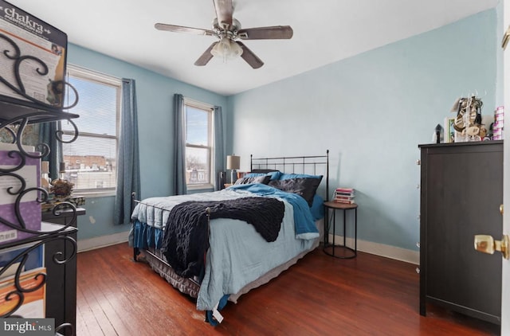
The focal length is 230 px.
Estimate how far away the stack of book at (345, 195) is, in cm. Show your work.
Edges: (333, 195), (354, 195)
Real size: about 29.8 cm
Size in the image = 354 - 333 = 21 px
Distance = focal length * real size / size in the image = 230 * 29.8 / 21 = 326.4 cm
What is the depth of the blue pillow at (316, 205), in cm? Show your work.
Edges: (317, 193), (317, 220)
Real size: about 37.6 cm
Size in the image = 220 - 193 = 27 px
Distance = focal length * real size / size in the image = 230 * 37.6 / 27 = 320.3 cm
